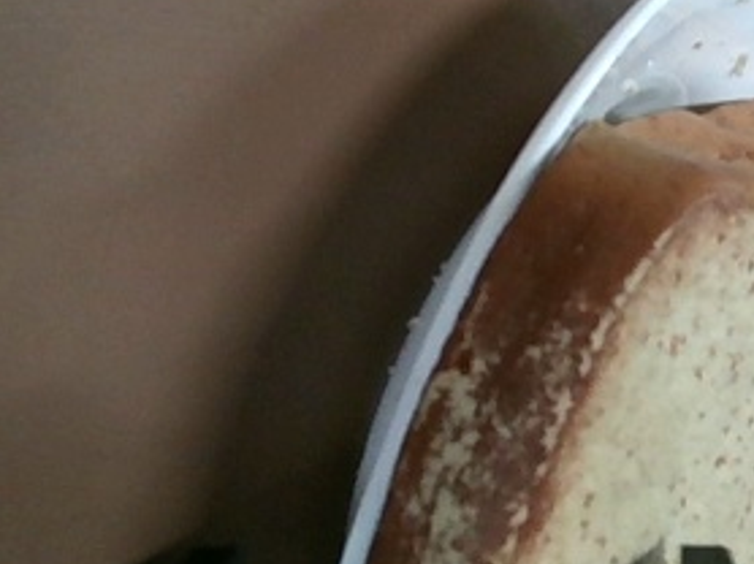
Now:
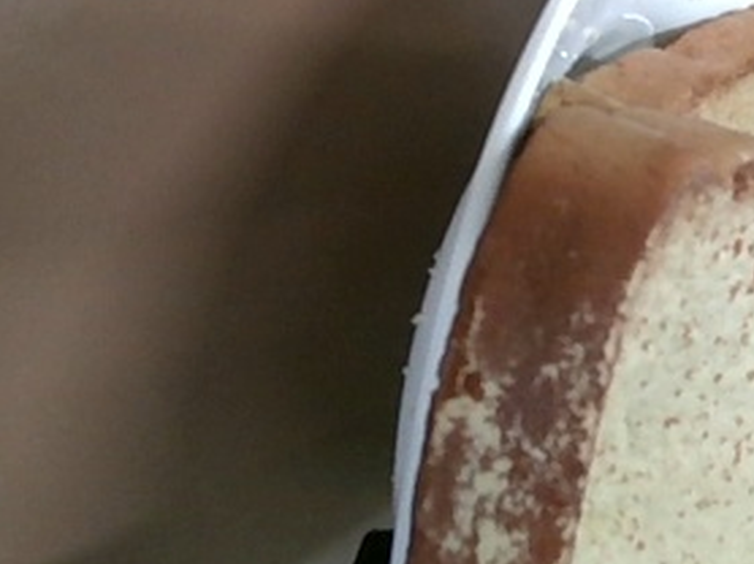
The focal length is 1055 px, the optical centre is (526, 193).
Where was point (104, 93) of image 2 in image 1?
out of view
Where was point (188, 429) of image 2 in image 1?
[287, 302]
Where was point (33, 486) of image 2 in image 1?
[134, 346]
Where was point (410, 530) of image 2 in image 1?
moved
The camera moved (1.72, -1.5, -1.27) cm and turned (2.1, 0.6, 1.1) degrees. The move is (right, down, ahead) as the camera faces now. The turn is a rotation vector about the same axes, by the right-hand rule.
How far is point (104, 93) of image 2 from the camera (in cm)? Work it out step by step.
Same point in image 1: out of view, so can't triangulate
Depth ≈ 13.8 cm
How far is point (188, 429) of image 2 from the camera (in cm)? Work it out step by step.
Same point in image 1: (287, 302)
Lens distortion: small
With the camera's turn undone = (287, 302) rotated by (-2.1, -0.6, -1.1) degrees = (277, 346)
Disparity in x = 277 - 188 = 89 px
Pixels from centre = 277 - 526 = -249 px
Depth = (focal length × move right - pixels from centre × move ahead) / disparity = (1055 × 1.72 - (-249) × (-1.27)) / 89 = (1814.6 - 316.23) / 89 = 1498.37 / 89 = 16.8 cm
